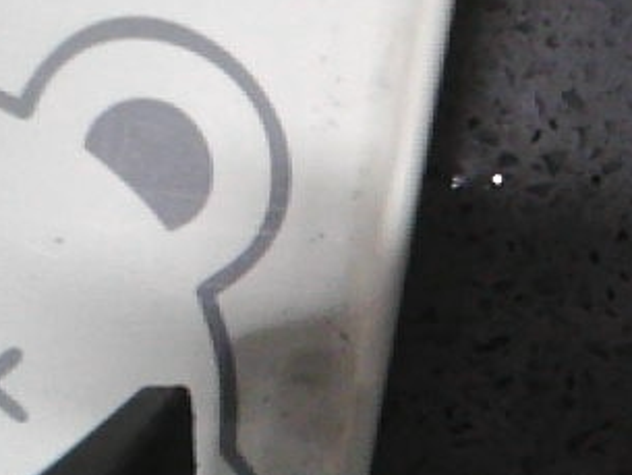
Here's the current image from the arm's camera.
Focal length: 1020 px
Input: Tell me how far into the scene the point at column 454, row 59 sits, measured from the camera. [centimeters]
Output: 11.8 cm
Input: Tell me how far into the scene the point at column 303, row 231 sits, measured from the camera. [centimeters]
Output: 12.5 cm
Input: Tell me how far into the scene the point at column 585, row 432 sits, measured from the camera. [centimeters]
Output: 12.3 cm
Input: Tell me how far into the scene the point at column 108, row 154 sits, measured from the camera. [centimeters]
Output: 12.9 cm
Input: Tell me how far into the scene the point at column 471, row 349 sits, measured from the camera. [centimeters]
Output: 12.6 cm
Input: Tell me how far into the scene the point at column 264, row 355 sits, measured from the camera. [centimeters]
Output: 13.0 cm
